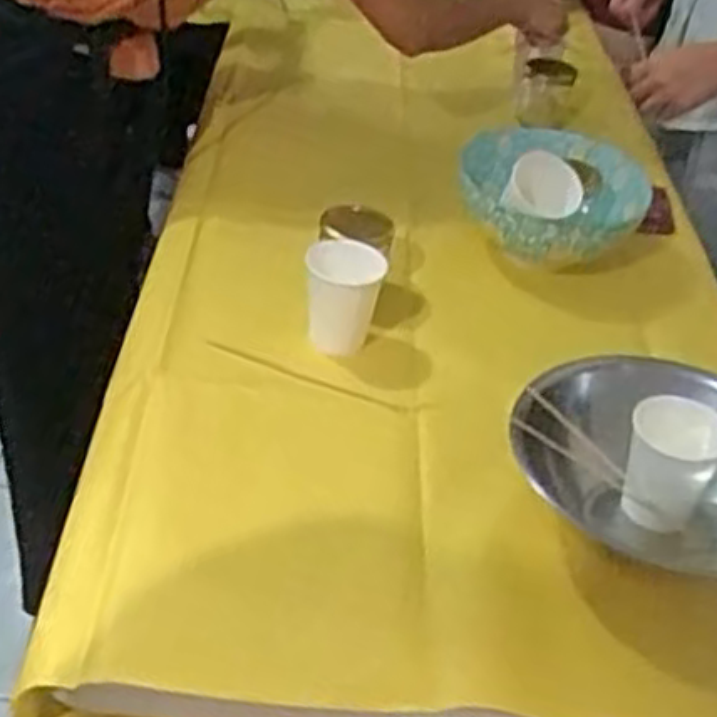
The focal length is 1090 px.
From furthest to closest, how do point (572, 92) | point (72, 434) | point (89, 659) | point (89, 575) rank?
point (572, 92) > point (72, 434) > point (89, 575) > point (89, 659)

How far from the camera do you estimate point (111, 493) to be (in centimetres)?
85.0

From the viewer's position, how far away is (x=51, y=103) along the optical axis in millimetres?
1104

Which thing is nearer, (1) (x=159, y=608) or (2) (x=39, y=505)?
(1) (x=159, y=608)

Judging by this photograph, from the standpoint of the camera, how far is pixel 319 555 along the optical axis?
81.7 centimetres

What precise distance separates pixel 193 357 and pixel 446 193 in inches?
14.24

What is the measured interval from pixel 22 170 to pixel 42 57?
0.444 ft

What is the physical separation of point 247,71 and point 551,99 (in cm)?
41.3

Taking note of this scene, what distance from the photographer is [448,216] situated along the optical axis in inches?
46.55

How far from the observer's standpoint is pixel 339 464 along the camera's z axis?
2.871ft

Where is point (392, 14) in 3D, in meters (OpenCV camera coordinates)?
(0.038, -0.377, 1.174)

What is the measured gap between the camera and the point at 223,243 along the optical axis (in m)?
1.117

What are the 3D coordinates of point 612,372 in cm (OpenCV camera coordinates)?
(21.5, 1.2, 93.0)

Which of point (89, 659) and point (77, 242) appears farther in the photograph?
point (77, 242)

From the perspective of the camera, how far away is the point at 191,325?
1012 millimetres

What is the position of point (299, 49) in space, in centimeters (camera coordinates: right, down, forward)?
(-8.2, -42.3, 146.6)

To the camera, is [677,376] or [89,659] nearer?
[89,659]

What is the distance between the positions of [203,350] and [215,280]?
0.117m

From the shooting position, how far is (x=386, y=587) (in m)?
0.809

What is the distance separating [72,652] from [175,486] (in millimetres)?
167

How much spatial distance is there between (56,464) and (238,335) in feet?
1.328

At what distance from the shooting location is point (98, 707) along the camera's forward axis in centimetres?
72.0

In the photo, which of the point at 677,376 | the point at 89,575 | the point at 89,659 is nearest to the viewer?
the point at 89,659
